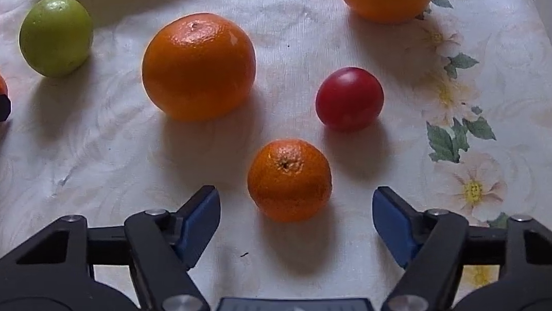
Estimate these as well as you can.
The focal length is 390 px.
- Seen from the camera, does reaching the small red fruit located at (349, 96) from its left put the hand between the green apple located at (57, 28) and the small red fruit located at (349, 96)?
= yes
- If every pixel's y is replaced by the image height minus y, which side of the small red fruit located at (349, 96) does the green apple land on, right or left?
= left
